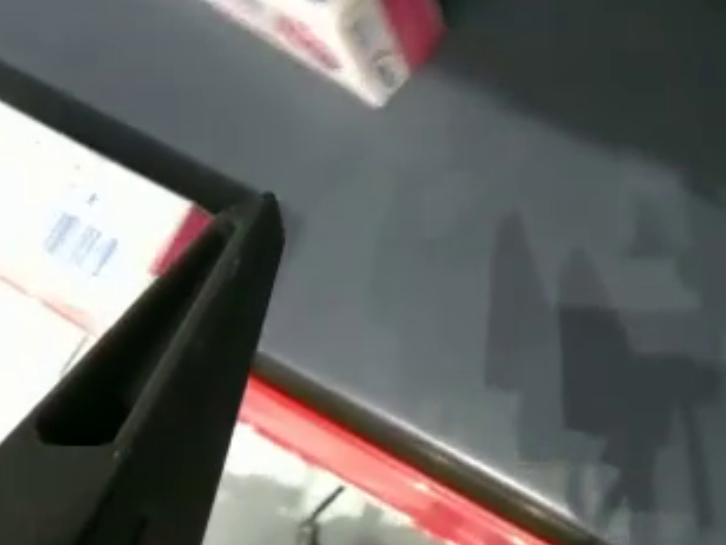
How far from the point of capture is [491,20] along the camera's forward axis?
0.309 m

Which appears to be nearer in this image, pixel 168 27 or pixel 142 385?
pixel 142 385

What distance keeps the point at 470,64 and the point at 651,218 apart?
0.315 feet

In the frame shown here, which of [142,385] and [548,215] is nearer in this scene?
[142,385]

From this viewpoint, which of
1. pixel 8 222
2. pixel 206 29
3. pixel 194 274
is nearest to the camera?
pixel 194 274

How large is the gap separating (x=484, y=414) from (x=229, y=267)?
0.188 metres

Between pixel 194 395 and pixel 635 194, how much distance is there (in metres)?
0.225

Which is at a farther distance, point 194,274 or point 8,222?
point 8,222

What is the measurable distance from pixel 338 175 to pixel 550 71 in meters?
0.094

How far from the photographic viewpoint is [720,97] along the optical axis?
280 mm

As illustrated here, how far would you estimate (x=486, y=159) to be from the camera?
0.978 ft

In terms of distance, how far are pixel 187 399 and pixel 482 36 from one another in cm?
24.9

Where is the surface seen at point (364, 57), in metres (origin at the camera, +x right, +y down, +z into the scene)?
(0.001, -0.079, 0.287)

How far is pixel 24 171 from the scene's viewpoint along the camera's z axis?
276 millimetres

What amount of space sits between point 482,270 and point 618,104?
0.280 feet

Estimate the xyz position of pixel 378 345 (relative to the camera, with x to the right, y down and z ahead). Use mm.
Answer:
(7, 27, 294)

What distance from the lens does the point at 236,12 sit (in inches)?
12.76

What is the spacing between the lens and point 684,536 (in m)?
0.253

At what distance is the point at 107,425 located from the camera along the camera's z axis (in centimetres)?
9.1

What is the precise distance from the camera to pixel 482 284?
0.948 ft

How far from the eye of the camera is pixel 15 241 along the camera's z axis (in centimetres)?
27.2

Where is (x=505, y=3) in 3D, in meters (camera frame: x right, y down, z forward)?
(0.059, -0.111, 0.309)

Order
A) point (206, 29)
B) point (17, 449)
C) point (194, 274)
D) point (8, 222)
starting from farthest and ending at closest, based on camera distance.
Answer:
point (206, 29) > point (8, 222) > point (194, 274) > point (17, 449)
